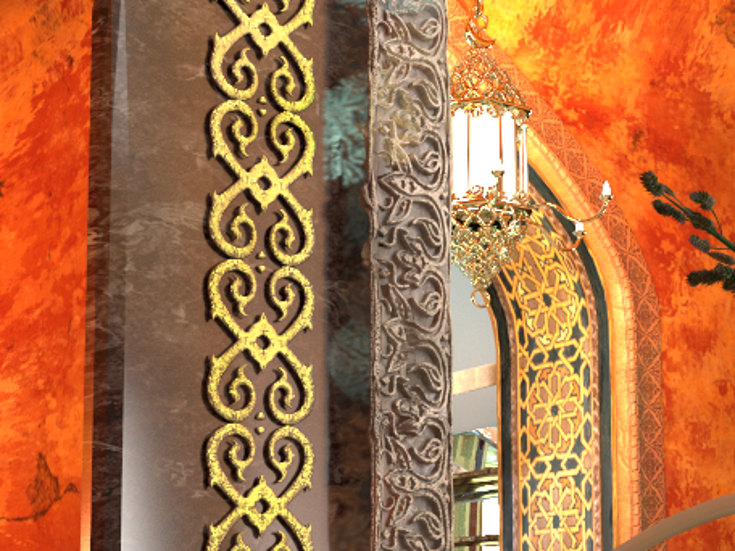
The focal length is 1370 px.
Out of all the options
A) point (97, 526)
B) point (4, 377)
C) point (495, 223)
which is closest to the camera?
point (97, 526)

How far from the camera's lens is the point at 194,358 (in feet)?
9.50

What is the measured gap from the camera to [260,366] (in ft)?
9.70

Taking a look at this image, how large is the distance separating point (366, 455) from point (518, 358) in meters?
5.69

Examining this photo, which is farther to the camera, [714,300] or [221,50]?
[714,300]

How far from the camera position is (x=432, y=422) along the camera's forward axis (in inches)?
120

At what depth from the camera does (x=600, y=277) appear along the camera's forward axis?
8020mm

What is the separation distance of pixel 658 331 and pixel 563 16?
74.9 inches

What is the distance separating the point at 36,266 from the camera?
3112mm

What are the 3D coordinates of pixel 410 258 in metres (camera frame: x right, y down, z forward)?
(0.09, -0.04, 3.10)

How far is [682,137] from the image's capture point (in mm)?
8537

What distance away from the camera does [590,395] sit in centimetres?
804

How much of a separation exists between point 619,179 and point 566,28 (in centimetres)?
93

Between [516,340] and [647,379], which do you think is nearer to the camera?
[647,379]

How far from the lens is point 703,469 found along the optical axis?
8.11 m

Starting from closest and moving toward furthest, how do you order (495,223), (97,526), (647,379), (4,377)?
(97,526)
(4,377)
(495,223)
(647,379)

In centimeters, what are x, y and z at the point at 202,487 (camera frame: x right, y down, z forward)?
(-33, 43, 285)

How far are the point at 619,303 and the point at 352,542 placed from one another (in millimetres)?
5171

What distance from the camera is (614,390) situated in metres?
7.87

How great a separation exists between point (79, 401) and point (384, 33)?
1060mm

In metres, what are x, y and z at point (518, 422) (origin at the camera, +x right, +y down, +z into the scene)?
(0.95, 0.93, 8.59)

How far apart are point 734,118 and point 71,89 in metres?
6.48

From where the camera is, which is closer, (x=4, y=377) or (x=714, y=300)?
(x=4, y=377)
